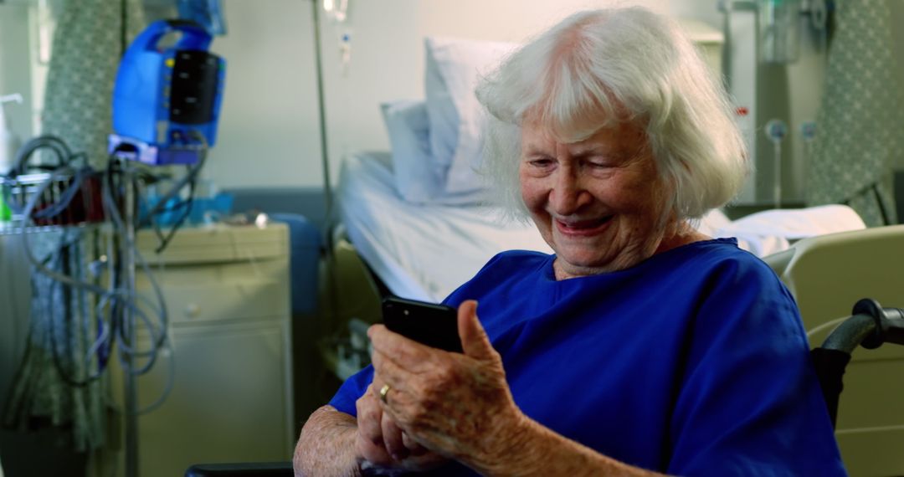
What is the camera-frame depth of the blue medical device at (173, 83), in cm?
241.4
